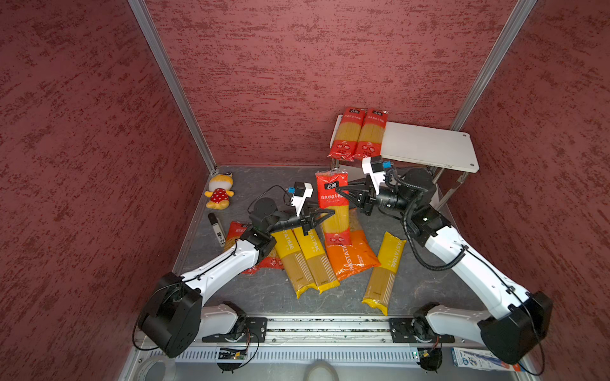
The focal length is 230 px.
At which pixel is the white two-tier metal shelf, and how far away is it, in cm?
(432, 148), 132.7 cm
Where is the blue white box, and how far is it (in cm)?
(463, 357), 70.1 cm
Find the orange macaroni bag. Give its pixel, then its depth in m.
(358, 256), 0.883 m
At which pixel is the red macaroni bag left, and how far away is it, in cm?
(272, 261), 87.0 cm
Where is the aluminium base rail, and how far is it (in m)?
(300, 340), 0.742 m
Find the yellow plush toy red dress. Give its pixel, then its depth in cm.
(220, 192), 104.4 cm
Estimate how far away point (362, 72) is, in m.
0.869
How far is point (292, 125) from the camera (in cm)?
105.7
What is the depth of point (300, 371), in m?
0.691
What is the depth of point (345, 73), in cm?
87.4
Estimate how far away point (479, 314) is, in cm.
51.6
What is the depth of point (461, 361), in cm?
69.5
